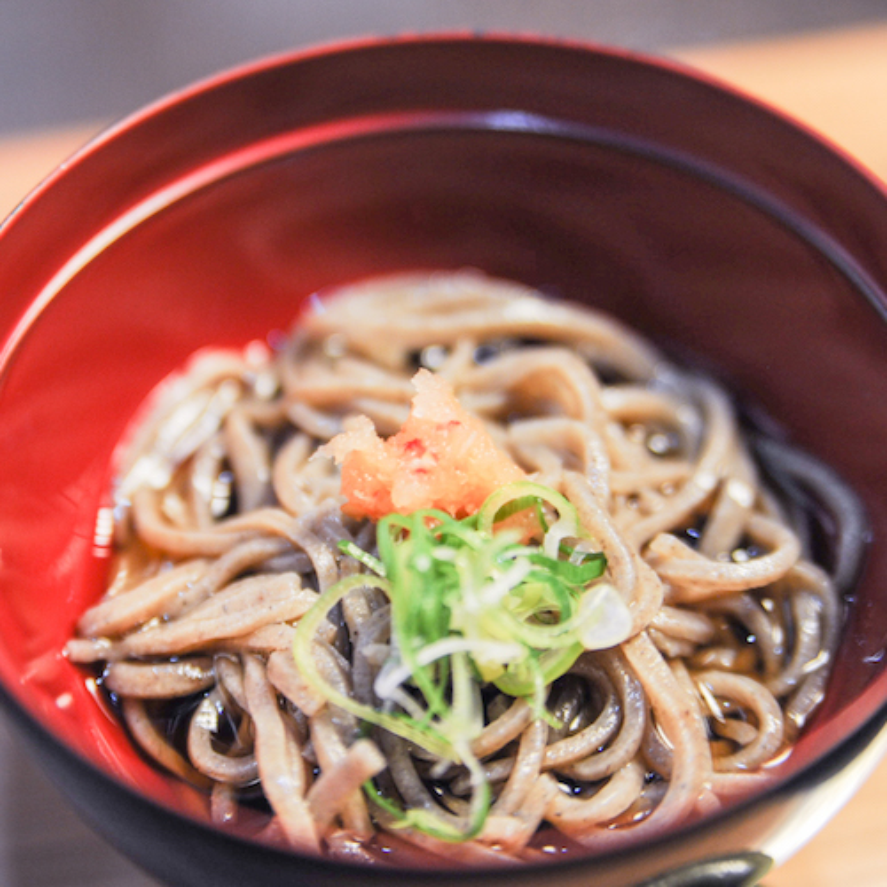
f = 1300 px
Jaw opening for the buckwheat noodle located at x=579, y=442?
9.4 cm
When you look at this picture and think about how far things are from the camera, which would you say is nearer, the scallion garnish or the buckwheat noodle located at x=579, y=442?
the scallion garnish
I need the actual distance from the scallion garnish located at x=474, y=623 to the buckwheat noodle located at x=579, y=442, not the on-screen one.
4.1 cm
